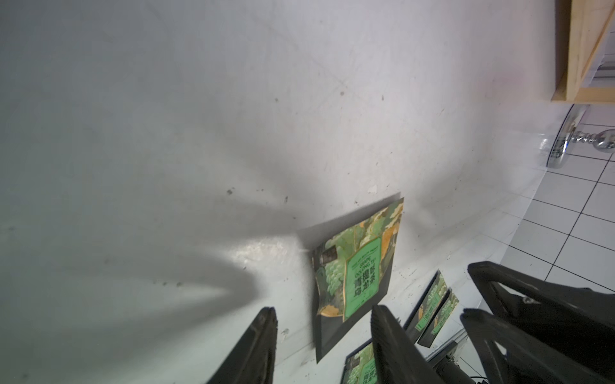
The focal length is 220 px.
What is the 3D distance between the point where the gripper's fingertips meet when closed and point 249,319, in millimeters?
35

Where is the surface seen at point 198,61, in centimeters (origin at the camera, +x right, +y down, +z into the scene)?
(-3.3, -3.4, 6.0)

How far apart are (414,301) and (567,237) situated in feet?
1.98

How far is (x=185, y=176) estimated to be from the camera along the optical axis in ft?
0.22

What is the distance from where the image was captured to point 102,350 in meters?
0.07

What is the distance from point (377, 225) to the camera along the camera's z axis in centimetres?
13.9

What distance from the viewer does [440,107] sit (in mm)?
141

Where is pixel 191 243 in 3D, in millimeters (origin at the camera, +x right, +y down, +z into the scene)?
(-45, 17, 76)

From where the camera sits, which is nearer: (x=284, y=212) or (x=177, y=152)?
(x=177, y=152)

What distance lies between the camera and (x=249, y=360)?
6.4 centimetres

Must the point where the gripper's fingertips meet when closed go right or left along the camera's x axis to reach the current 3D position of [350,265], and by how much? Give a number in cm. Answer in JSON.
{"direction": "right", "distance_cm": 2.0}

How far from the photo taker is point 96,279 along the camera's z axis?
0.207 feet

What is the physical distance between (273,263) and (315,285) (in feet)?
0.12

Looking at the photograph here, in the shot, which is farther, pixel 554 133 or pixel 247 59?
pixel 554 133

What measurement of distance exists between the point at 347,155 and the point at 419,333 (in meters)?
0.29

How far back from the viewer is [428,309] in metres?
0.28

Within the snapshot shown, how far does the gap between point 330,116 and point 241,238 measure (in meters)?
0.06

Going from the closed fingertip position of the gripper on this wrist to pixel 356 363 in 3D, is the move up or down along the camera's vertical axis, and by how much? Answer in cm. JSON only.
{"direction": "down", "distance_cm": 10.0}

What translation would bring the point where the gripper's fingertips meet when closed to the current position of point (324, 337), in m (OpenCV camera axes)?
(0.004, 0.040, 0.049)

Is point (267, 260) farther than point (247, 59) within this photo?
Yes

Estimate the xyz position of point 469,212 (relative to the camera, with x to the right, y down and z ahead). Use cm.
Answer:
(18.6, 2.3, 26.6)

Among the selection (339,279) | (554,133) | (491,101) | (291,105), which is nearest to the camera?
(291,105)

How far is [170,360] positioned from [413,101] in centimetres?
16.3

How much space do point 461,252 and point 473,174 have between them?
13.3 cm

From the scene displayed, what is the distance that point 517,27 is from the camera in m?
0.17

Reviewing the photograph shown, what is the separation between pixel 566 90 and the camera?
11.40 inches

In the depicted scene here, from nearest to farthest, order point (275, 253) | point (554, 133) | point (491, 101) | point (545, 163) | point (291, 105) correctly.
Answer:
point (291, 105), point (275, 253), point (491, 101), point (554, 133), point (545, 163)
